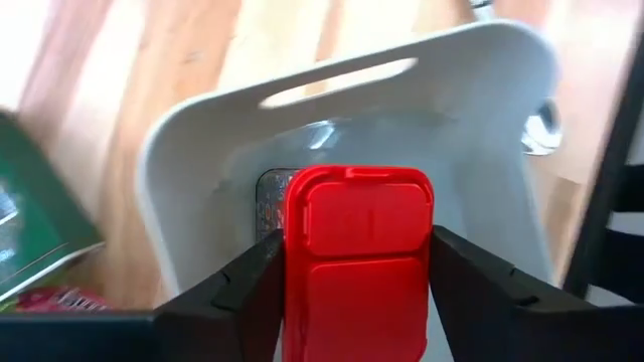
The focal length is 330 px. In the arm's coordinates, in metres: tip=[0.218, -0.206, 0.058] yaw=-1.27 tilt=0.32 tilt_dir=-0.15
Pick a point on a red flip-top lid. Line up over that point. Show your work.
Red flip-top lid: pixel (358, 207)
Spot straight below the gripper: (354, 240)
Gap right in the picture: about -0.003 m
Gap up in the picture: about 0.014 m
Picture right, in the arm's axes = (cos(yaw), sin(yaw)) = (cos(-1.27), sin(-1.27)) = (0.296, -0.955)
Picture up, in the arm's axes = (-sin(yaw), cos(yaw)) = (0.955, 0.296)
Move = gap right * picture right + gap up * picture up = -0.003 * (0.296, -0.955) + 0.014 * (0.955, 0.296) = (0.012, 0.007) m
New position = tip + move = (0.218, -0.206) + (0.012, 0.007) = (0.230, -0.199) m
Distance to move = sqrt(0.012^2 + 0.007^2) = 0.014 m
Lined up to begin with (within 0.02 m)? 0.014 < 0.02, so yes
